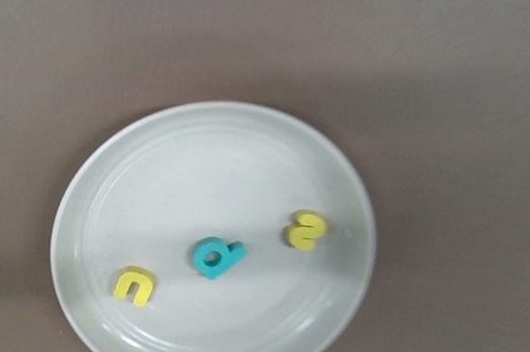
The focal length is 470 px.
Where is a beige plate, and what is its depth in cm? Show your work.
Pixel: (97, 195)
Edge pixels: (50, 248), (375, 248)
Apparent size = 375 - 50 = 325 px
Physical size ~ 19.9 cm
Distance = focal length * physical size / apparent size = 470 * 19.9 / 325 = 28.8 cm
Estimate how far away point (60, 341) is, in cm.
32.8
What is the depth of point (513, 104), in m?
0.288
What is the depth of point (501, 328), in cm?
35.1
